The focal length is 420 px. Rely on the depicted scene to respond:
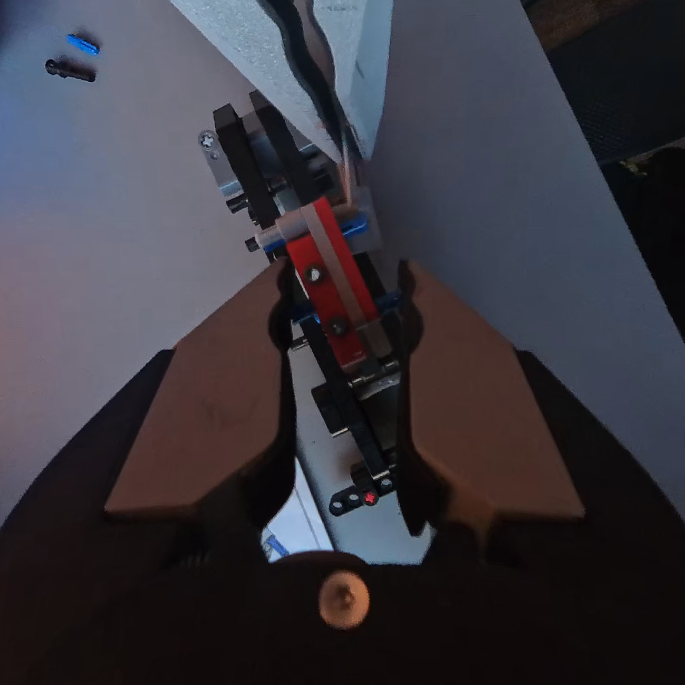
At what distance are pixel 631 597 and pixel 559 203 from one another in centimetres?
18.8

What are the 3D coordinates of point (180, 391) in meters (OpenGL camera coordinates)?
(-0.032, -0.009, -0.085)

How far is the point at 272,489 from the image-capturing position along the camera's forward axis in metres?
0.076

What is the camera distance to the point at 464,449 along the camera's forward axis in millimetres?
74

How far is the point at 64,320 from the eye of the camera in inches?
8.72

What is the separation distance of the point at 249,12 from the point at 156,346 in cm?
16.1

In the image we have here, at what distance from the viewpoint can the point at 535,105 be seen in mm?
200

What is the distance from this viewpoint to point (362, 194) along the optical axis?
0.138 metres

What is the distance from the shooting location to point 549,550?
0.200ft

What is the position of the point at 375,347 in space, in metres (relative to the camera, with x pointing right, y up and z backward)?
(0.010, -0.001, -0.126)

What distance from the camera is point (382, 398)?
0.171m

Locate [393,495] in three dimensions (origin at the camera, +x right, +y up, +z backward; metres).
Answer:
(0.024, -0.070, -0.207)

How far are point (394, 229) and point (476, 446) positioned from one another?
0.496ft

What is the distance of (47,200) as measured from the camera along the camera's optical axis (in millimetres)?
222

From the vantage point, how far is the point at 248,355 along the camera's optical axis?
9.3 centimetres
